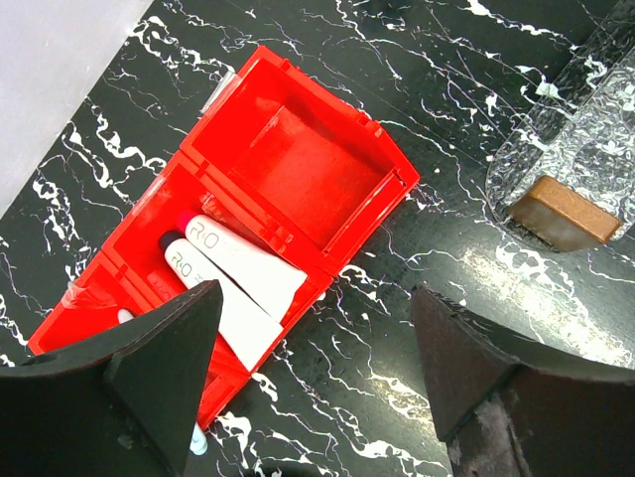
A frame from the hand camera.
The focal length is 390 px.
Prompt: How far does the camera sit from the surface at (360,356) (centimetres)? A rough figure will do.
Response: 37 cm

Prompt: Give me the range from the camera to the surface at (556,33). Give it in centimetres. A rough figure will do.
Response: 36 cm

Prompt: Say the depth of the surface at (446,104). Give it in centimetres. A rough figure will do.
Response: 38 cm

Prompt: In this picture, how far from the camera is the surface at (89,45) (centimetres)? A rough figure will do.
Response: 46 cm

